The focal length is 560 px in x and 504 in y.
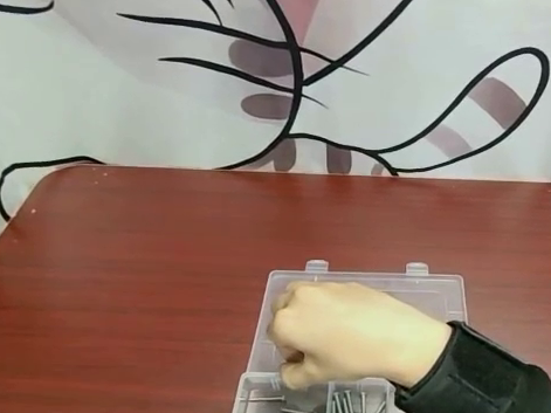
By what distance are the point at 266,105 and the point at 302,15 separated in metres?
0.125

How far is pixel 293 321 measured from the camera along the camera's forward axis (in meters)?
0.352

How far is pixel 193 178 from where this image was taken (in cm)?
72.3

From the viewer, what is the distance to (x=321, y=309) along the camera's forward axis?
34.6 centimetres

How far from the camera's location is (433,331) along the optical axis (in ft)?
1.051

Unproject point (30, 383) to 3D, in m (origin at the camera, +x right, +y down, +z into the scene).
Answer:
(-0.204, 0.170, 0.526)

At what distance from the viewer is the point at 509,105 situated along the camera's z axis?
1.858 feet

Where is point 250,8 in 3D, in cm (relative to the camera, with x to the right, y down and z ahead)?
(-1.9, -20.1, 54.2)

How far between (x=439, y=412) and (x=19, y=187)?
1.882ft

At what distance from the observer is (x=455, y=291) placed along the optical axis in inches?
20.99

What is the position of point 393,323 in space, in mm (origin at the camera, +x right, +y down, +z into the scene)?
(69, 77, 321)

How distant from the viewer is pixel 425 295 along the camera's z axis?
534mm

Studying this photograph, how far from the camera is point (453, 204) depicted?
0.658 metres

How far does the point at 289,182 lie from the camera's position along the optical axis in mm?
709

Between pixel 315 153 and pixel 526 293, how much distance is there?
301mm

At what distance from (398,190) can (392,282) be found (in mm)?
168
